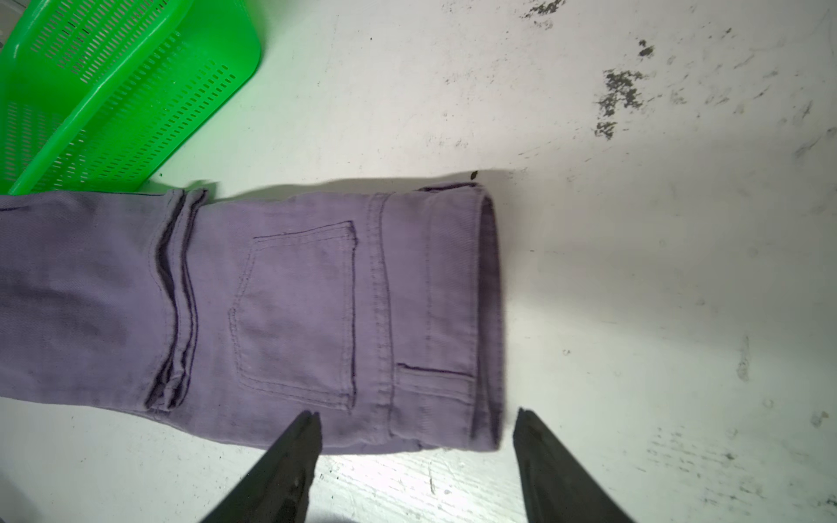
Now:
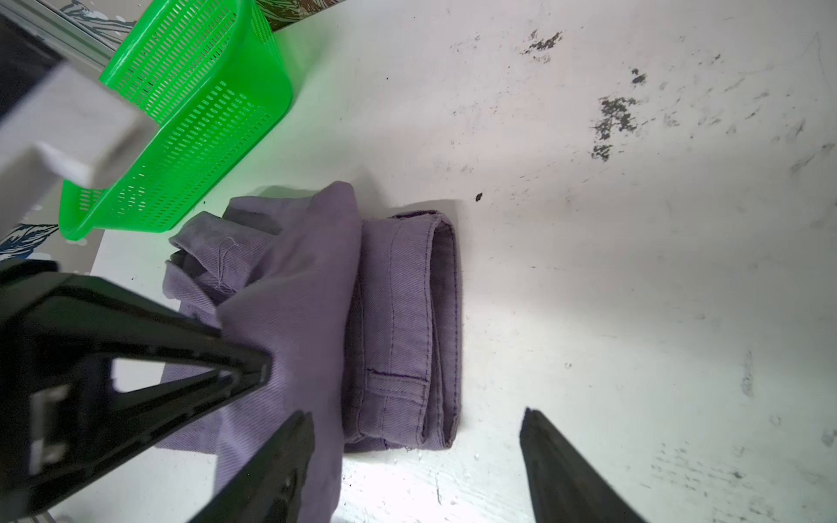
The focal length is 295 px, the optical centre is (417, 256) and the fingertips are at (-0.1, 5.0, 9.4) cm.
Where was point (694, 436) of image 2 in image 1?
[690, 419]
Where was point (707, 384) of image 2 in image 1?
[704, 369]
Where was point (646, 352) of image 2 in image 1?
[645, 339]
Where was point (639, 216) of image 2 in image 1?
[642, 199]
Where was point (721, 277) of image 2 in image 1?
[722, 263]
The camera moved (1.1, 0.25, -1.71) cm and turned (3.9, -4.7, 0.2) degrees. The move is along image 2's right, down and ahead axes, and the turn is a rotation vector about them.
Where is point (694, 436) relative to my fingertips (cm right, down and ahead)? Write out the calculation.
Same point in image 1: (690, 419)
Lens distortion: small
Without the rotation = (690, 419) rotated by (-3.9, 4.7, -0.2) degrees = (753, 461)
Shift in x = 753 - 694 = 59 px
Pixels from centre = 753 - 417 = 336 px
Depth = (focal length · move right - pixels from centre · move ahead) / shift = (295 · 1.1 - 336 · (-1.71)) / 59 = (324.5 - (-574.56)) / 59 = 899.06 / 59 = 15.2 cm
Right of the camera ≈ 14.4 cm
Down from the camera ≈ 8.7 cm
Offset = (right, down, depth) - fingertips = (14.4, 8.7, 15.2) - (-0.1, 5.0, 9.4) = (14.5, 3.7, 5.8) cm
If I closed now, would that point be between the fingertips? no
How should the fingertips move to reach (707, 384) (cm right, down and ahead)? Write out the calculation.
Same point in image 1: (704, 369)
Lens distortion: small
Without the rotation = (704, 369) rotated by (-3.9, 4.7, -0.2) degrees = (766, 403)
Shift in x = 766 - 707 = 59 px
Pixels from centre = 766 - 417 = 349 px
Depth = (focal length · move right - pixels from centre · move ahead) / shift = (295 · 1.1 - 349 · (-1.71)) / 59 = (324.5 - (-596.79)) / 59 = 921.29 / 59 = 15.6 cm
Right of the camera ≈ 15.4 cm
Down from the camera ≈ 6.4 cm
Offset = (right, down, depth) - fingertips = (15.4, 6.4, 15.6) - (-0.1, 5.0, 9.4) = (15.5, 1.4, 6.2) cm
If I closed now, would that point be between the fingertips? no
